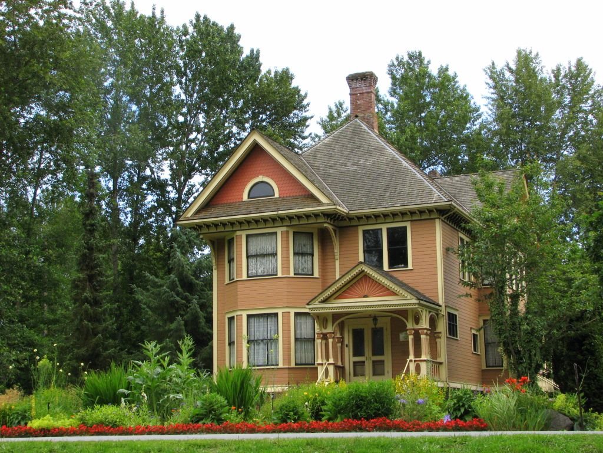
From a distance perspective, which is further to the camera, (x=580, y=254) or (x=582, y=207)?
(x=582, y=207)

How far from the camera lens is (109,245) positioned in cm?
4434

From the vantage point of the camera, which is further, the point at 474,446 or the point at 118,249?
the point at 118,249

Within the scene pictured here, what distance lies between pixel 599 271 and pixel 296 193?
1328cm

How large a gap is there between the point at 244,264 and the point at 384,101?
27145mm

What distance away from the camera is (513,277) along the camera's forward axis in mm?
25438

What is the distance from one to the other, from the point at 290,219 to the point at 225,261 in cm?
330

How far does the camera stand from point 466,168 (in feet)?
158

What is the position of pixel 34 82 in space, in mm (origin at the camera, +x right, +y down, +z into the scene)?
(-11397, -6145, 33781)

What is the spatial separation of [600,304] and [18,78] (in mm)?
24645

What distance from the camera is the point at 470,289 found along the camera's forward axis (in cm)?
2878

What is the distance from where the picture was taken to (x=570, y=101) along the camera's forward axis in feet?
161

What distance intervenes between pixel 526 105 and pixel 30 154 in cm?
2947

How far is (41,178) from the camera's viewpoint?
36500 mm

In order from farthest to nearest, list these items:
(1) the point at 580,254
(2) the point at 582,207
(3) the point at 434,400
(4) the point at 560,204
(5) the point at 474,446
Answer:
1. (2) the point at 582,207
2. (4) the point at 560,204
3. (1) the point at 580,254
4. (3) the point at 434,400
5. (5) the point at 474,446

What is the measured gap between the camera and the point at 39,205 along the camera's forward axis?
132 ft

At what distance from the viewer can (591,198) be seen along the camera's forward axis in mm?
42812

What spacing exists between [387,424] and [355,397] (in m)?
1.30

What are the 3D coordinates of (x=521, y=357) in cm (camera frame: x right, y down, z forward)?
(666, 395, 2395)

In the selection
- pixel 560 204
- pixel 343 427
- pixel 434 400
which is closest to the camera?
pixel 343 427

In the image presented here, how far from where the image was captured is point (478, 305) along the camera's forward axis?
98.7ft

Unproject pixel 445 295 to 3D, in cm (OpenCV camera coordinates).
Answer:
(471, 225, 2591)

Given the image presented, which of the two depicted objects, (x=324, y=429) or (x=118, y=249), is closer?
(x=324, y=429)
